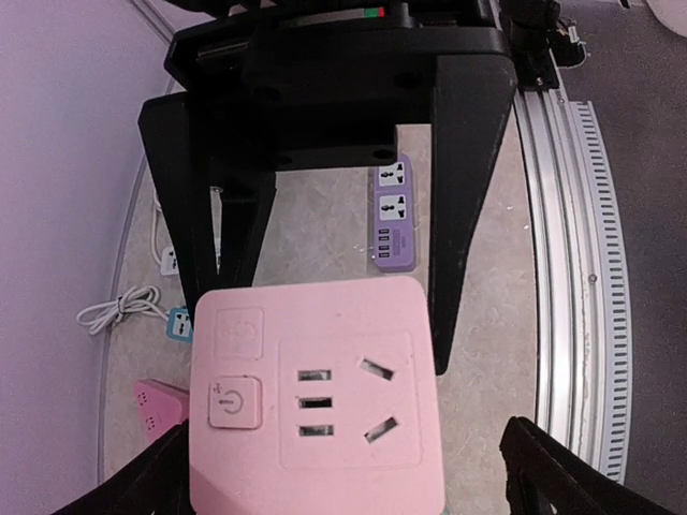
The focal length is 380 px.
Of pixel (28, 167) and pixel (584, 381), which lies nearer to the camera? That would be pixel (584, 381).
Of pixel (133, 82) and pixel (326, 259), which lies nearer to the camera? That would be pixel (326, 259).
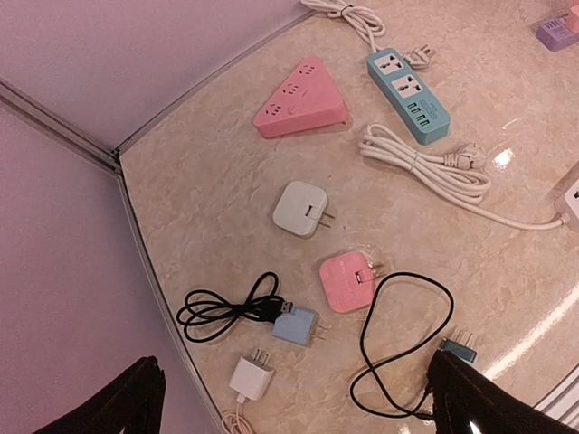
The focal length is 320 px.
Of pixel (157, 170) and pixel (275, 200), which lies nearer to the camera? That would be pixel (275, 200).
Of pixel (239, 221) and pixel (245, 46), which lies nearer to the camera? That would be pixel (239, 221).
